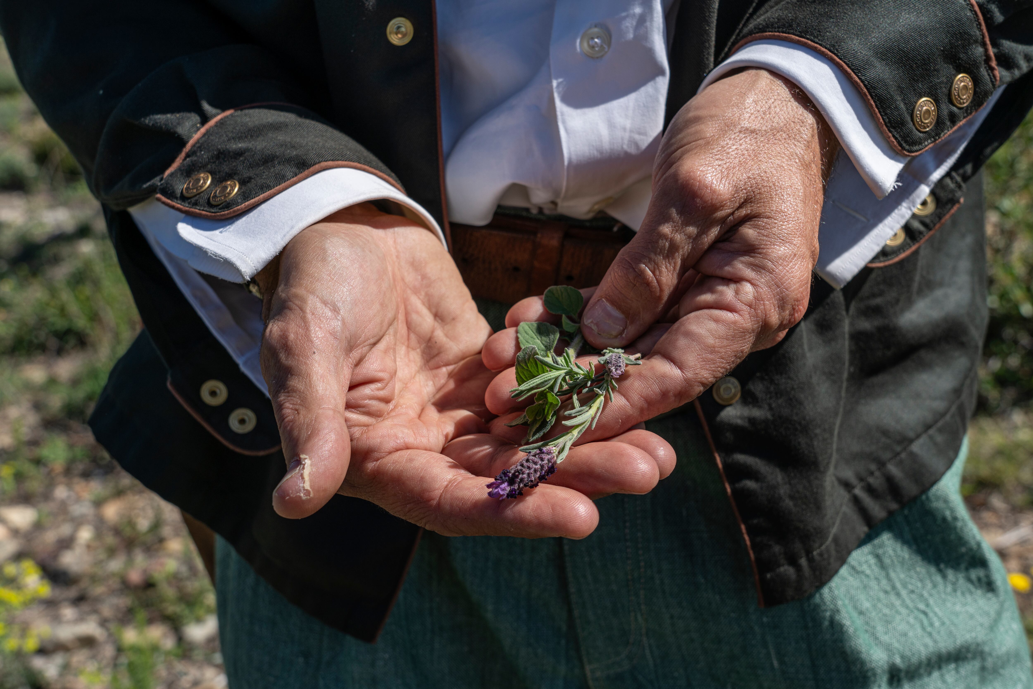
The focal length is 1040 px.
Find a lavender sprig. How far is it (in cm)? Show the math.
Position in the image: (553, 388)
Endpoints: (522, 494), (580, 293)
Apparent span = sqrt((580 - 522)^2 + (494 - 293)^2) = 209 px
True span: about 8.0 cm
Depth = focal length * true span / apparent span = 1040 * 8.0 / 209 = 39.8 cm
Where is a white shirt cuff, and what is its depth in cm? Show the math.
Position in the image: (265, 223)
Endpoints: (157, 242), (405, 195)
Apparent span = sqrt((405 - 157)^2 + (242 - 195)^2) = 252 px
True span: about 10.3 cm
Depth = focal length * true span / apparent span = 1040 * 10.3 / 252 = 42.5 cm
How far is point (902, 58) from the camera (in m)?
0.410
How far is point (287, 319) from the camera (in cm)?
38.0
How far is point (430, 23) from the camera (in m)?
0.441
